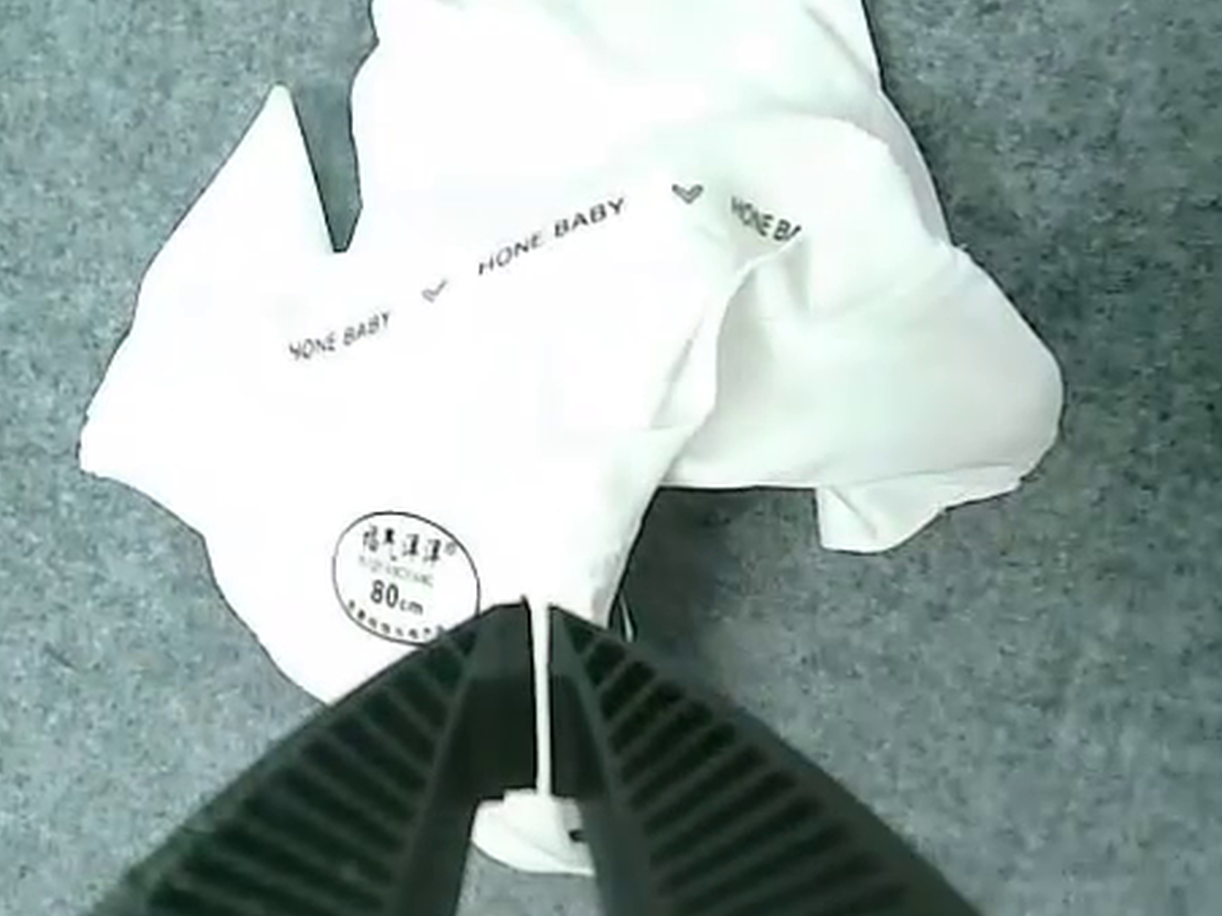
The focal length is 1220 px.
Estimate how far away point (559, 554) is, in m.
0.195
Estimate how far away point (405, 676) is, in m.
0.117
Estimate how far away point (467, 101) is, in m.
0.253
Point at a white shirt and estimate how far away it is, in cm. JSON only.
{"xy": [551, 345], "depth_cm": 20.2}
